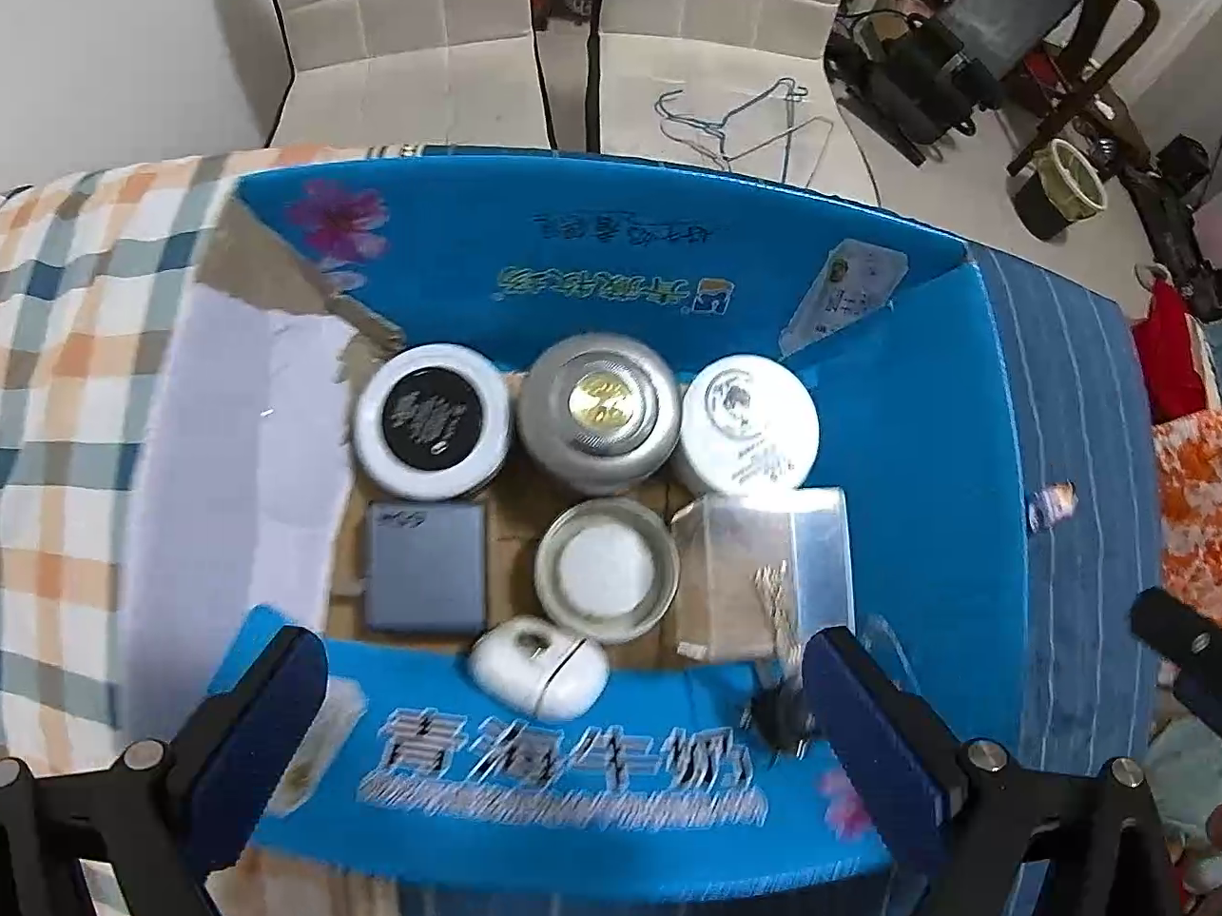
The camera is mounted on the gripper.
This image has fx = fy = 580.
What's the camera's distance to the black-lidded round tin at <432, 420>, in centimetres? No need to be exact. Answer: 26cm
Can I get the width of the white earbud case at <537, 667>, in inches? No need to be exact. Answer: 2in
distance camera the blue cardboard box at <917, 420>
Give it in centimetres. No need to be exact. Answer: 23cm
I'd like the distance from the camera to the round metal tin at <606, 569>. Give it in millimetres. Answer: 260mm
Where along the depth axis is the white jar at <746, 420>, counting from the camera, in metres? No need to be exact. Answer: 0.25m
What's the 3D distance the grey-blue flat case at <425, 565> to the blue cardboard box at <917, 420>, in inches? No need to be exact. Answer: 9in
